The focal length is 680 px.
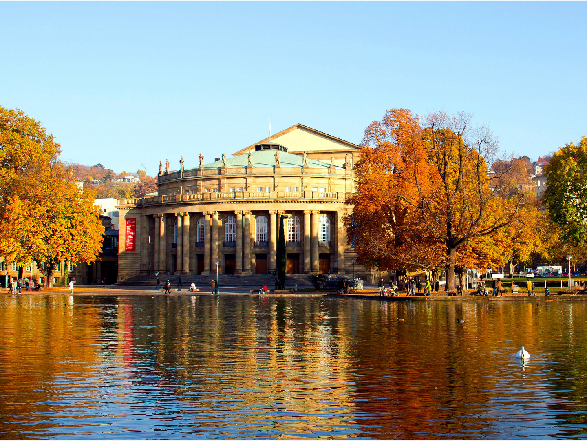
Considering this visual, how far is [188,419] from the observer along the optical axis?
40.8ft

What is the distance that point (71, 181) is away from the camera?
77.0 metres

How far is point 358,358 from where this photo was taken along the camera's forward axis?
19163mm

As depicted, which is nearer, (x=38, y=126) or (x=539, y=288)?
(x=539, y=288)

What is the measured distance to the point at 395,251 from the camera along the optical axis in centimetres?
4725

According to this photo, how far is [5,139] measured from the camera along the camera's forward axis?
7590 centimetres

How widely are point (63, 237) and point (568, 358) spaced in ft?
189

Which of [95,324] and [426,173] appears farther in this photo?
[426,173]

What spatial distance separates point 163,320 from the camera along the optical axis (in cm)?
3297

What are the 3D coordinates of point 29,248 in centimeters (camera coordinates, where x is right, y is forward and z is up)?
(-2540, 6733, -273)

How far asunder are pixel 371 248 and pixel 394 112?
1141 centimetres

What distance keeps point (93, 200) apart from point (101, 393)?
6151 centimetres

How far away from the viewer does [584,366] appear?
55.9 ft

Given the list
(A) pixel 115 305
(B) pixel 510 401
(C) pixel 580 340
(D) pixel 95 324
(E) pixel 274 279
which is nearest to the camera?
(B) pixel 510 401

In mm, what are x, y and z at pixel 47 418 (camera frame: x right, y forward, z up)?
(-4444, 12623, -3578)

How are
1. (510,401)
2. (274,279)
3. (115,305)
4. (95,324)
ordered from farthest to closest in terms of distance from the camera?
(274,279) > (115,305) > (95,324) > (510,401)

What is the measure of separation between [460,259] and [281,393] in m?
34.8

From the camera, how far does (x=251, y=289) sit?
7322 centimetres

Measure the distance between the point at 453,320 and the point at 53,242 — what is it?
1887 inches

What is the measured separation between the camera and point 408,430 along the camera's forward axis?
37.9 ft

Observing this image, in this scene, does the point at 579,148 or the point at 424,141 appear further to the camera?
the point at 579,148

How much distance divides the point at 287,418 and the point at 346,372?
4.64 m

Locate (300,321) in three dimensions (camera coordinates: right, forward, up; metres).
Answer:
(0.32, 31.34, -4.62)
